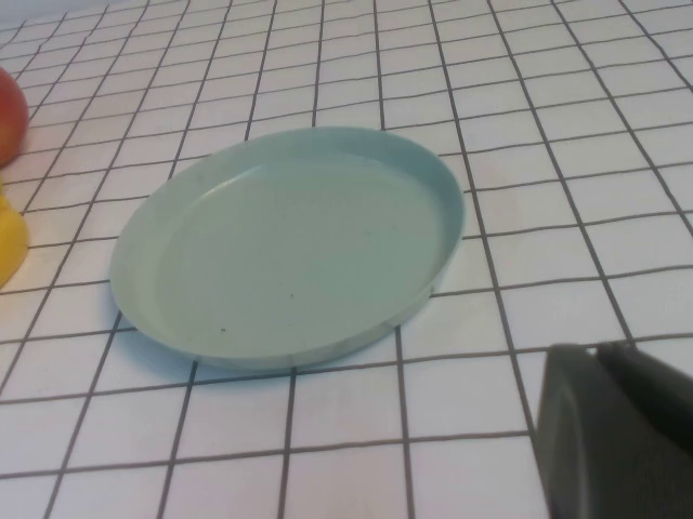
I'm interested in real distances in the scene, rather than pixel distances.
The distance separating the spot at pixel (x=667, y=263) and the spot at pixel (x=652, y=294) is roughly 26 mm.
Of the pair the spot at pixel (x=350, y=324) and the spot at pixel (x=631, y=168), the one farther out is the spot at pixel (x=631, y=168).
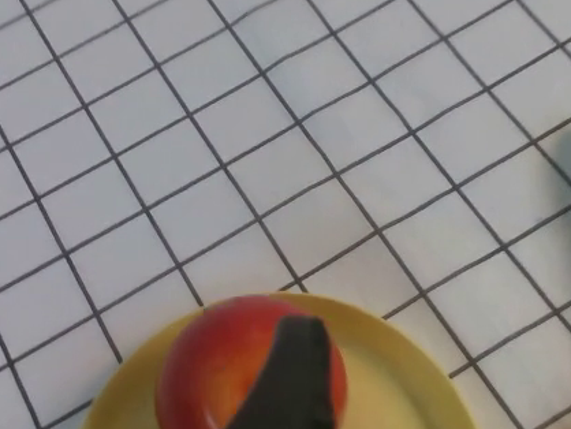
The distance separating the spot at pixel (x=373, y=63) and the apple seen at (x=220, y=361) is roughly 223 mm.
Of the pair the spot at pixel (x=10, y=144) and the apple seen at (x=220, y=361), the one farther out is the spot at pixel (x=10, y=144).
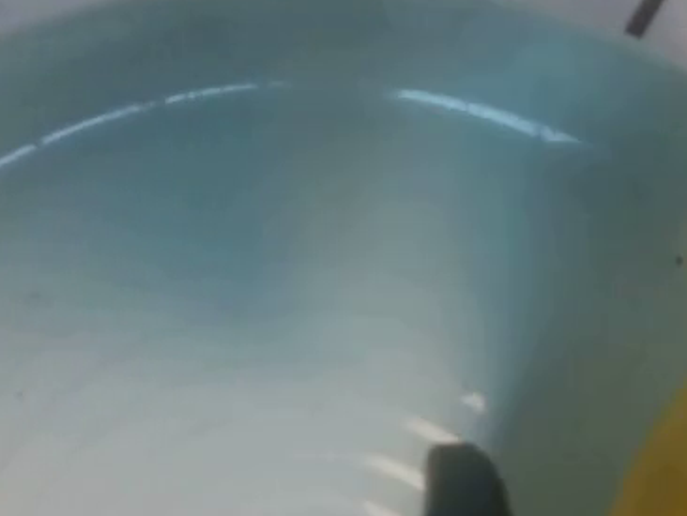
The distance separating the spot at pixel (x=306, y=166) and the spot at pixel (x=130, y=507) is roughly 59 mm.
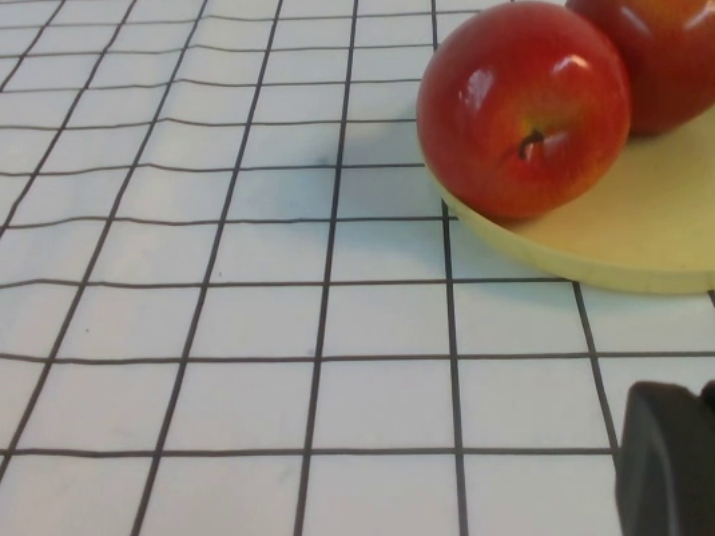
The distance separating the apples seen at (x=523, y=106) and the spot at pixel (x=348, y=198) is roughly 100 mm.
